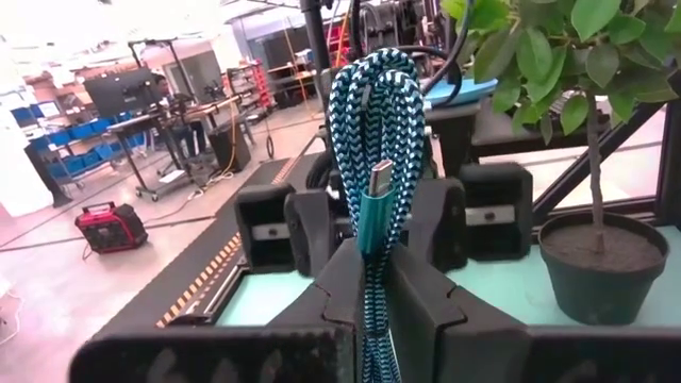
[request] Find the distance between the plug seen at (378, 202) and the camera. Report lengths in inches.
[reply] I'd estimate 3.5 inches.
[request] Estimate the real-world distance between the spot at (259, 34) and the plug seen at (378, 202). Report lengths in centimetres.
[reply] They're about 597.8 centimetres apart.
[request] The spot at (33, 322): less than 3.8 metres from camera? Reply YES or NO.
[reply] YES
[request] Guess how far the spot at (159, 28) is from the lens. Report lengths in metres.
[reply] The depth is 4.935 metres.
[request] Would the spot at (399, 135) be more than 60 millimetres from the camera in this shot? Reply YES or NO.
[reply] YES
